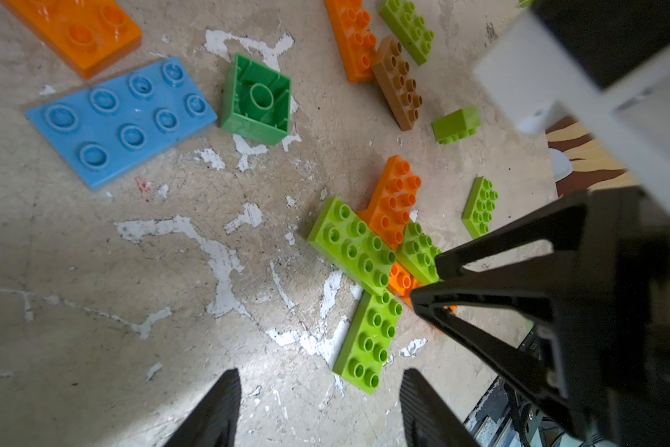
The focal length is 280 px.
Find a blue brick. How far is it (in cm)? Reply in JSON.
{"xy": [108, 127], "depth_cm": 11.5}
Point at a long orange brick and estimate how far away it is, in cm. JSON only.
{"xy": [72, 15], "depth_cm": 11.2}
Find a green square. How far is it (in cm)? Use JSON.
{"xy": [257, 98], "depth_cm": 15.1}
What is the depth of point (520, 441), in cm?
31.4
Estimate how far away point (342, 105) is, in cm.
20.9
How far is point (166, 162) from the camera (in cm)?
13.5
